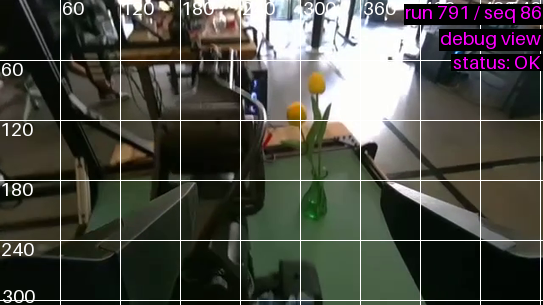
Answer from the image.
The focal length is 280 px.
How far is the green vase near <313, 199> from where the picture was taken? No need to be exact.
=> 63 centimeters or so.
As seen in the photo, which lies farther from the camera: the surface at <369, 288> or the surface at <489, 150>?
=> I'd go with the surface at <489, 150>.
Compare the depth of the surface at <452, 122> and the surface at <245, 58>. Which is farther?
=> Probably the surface at <452, 122>.
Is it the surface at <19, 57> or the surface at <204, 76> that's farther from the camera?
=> That's the surface at <19, 57>.
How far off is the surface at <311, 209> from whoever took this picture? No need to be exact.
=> 64 centimeters or so.
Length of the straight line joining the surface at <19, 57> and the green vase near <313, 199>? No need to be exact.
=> It's about 64 centimeters.
